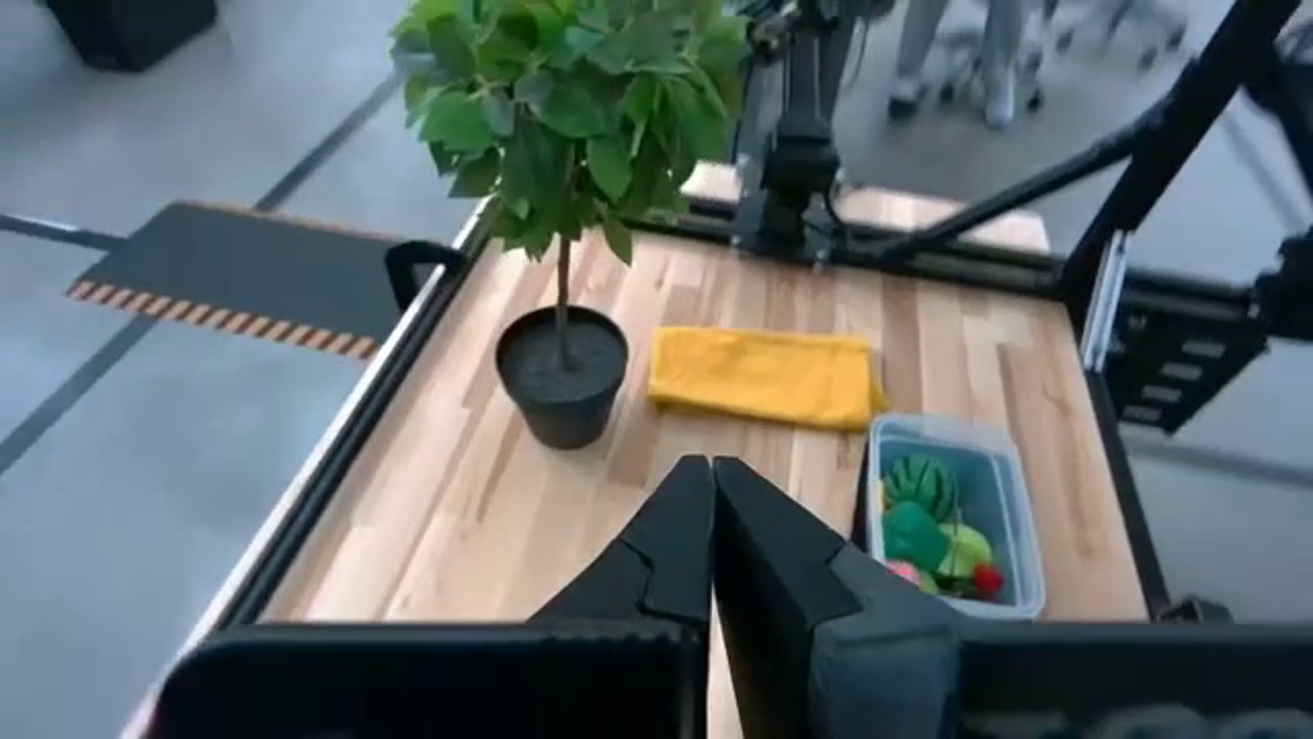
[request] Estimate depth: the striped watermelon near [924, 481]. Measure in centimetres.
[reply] around 57 centimetres
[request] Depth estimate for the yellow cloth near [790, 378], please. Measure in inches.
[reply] around 28 inches
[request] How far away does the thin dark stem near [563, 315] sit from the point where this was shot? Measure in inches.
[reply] around 23 inches
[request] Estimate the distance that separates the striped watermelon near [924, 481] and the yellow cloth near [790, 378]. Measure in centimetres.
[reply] around 19 centimetres
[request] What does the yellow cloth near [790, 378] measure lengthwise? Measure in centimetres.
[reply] around 24 centimetres
